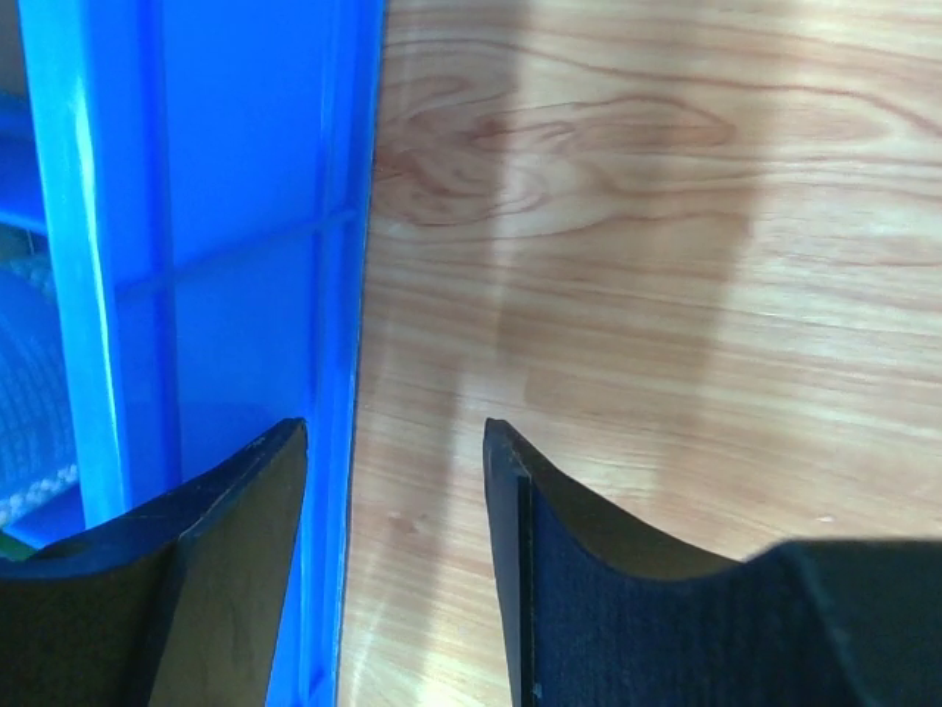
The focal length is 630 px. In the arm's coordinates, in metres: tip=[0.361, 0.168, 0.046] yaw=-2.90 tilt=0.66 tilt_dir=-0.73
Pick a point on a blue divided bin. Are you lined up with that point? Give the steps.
Blue divided bin: pixel (178, 155)
Spot straight below the gripper: (433, 395)
Offset right in the image ≈ -0.017 m
Offset up in the image ≈ 0.064 m
Image right, in the arm's axes = (cos(yaw), sin(yaw)) = (cos(-2.90), sin(-2.90)) = (-0.971, -0.239)
Image up, in the arm's axes = (-sin(yaw), cos(yaw)) = (0.239, -0.971)
Move = offset right * image right + offset up * image up = -0.017 * (-0.971, -0.239) + 0.064 * (0.239, -0.971) = (0.032, -0.058) m
New position = tip + move = (0.361, 0.168) + (0.032, -0.058) = (0.393, 0.110) m
Length of the move = sqrt(0.032^2 + (-0.058)^2) = 0.066 m
Lined up (within 0.02 m)? 0.066 >= 0.02, so no
